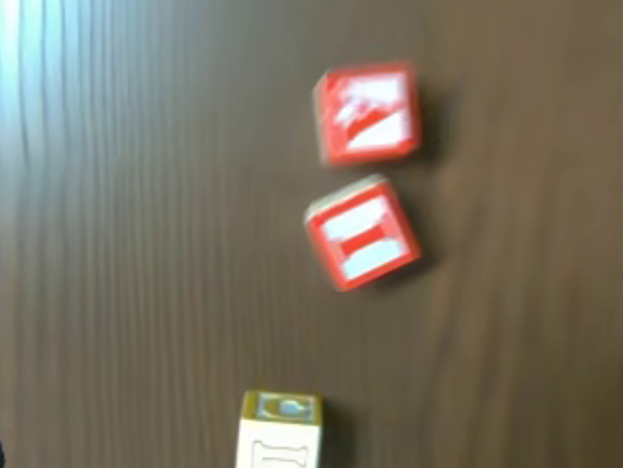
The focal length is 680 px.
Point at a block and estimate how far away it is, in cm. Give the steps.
Pixel: (280, 416)
Endpoints: (237, 443), (316, 450)
Span in the image = √((316 - 237)² + (450 - 443)²) = 79 px
True span ≈ 2.9 cm
Depth = focal length · true span / span in the image = 680 · 2.9 / 79 = 25.0 cm
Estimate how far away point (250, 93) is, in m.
0.26
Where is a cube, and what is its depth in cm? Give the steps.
Pixel: (368, 124)
Endpoints: (318, 119), (418, 108)
Span in the image = √((418 - 318)² + (119 - 108)²) = 101 px
True span ≈ 3.4 cm
Depth = focal length · true span / span in the image = 680 · 3.4 / 101 = 22.9 cm
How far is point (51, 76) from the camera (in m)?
0.26
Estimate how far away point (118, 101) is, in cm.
25.9
